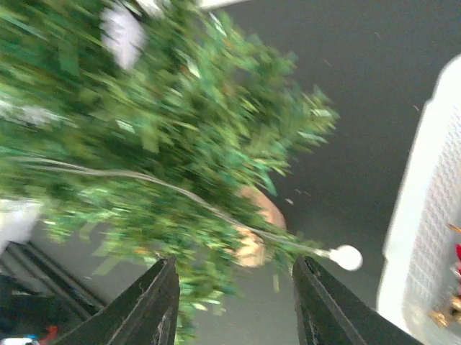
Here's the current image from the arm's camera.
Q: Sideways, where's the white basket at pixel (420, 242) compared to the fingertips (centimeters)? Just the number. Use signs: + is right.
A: 14.1
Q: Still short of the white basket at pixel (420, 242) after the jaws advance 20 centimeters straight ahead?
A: No
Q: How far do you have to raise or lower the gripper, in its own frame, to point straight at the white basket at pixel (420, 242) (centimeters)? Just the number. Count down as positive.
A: 6.7
